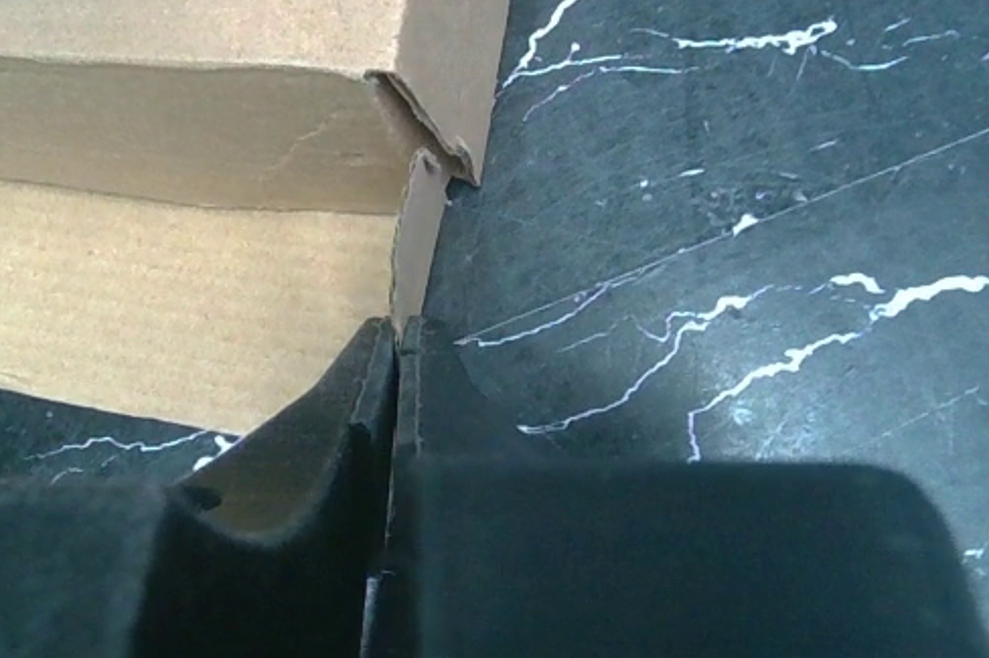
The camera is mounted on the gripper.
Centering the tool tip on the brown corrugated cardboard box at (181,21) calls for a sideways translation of 1.1 inches left.
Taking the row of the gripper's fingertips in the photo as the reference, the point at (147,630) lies below it.
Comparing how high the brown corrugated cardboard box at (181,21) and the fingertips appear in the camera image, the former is higher.
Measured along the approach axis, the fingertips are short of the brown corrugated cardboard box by 0.7 inches.
